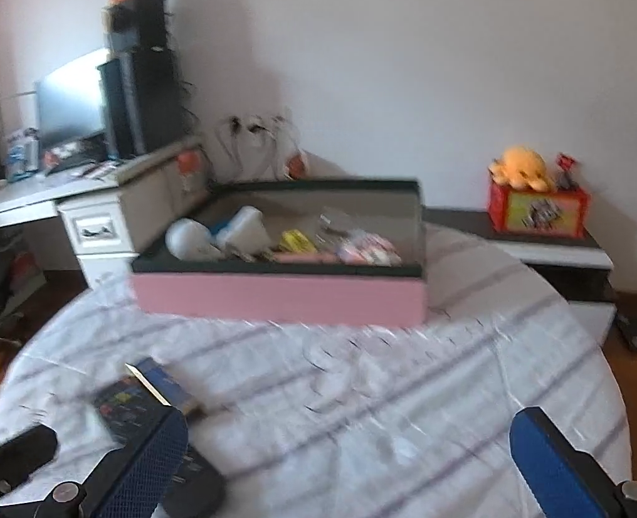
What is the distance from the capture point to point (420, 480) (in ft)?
0.589

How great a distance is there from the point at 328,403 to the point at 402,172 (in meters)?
1.212

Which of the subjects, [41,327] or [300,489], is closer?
[300,489]

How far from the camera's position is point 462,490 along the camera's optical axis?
16.9cm

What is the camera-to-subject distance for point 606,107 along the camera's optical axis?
40.60 inches

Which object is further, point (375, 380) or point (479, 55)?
point (479, 55)

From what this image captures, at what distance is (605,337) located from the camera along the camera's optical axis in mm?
1182

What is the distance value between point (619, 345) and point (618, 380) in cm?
20.8

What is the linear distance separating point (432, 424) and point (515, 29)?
1.330 meters

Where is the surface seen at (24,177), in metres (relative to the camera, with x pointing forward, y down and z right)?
(1.592, -0.481, -1.567)

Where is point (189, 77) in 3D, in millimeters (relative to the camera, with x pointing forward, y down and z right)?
(1335, -715, -509)

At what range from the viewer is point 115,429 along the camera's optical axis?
217 millimetres

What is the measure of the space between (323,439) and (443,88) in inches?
49.35

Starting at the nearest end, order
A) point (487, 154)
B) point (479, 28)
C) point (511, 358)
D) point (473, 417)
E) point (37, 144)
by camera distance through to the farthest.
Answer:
1. point (473, 417)
2. point (511, 358)
3. point (479, 28)
4. point (487, 154)
5. point (37, 144)

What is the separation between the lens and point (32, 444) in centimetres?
10.7

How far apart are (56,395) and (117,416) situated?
8.7cm

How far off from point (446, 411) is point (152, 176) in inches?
46.25

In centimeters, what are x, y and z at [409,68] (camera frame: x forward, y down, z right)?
(117.1, -65.3, 29.1)

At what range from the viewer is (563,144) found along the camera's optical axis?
3.753 ft

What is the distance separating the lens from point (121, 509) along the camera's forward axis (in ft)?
0.207

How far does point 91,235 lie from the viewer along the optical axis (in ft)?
3.579

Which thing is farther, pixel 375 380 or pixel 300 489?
pixel 375 380

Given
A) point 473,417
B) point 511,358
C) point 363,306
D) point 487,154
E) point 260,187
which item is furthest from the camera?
point 487,154
